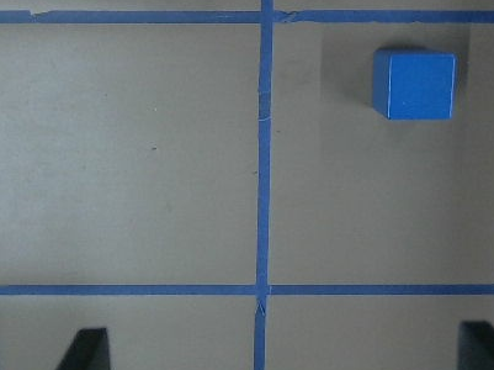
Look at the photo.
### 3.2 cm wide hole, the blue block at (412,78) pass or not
No.

